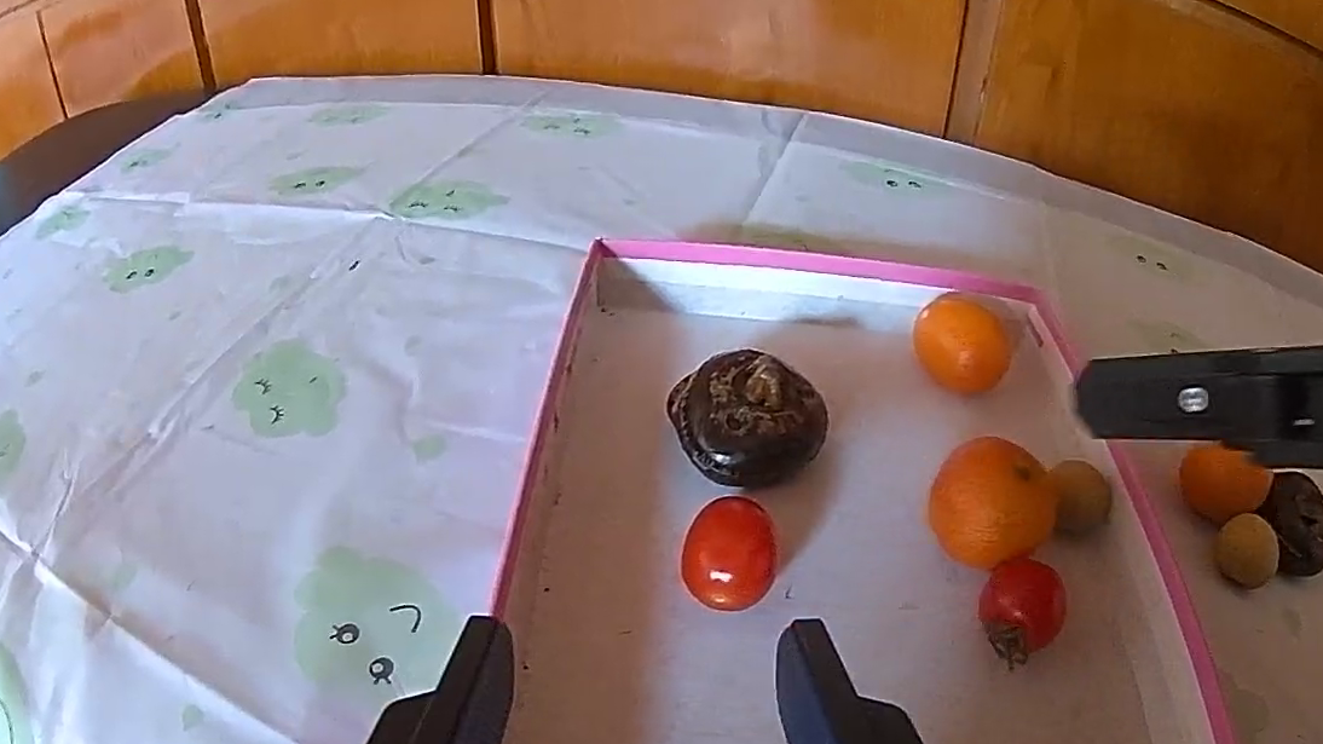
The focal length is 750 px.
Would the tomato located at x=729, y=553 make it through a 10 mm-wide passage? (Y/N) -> N
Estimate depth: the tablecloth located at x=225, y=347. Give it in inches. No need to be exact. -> 11
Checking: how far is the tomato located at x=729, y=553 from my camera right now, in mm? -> 184
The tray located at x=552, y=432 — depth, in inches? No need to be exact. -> 9
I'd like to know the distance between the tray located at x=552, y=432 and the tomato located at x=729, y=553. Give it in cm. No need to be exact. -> 7
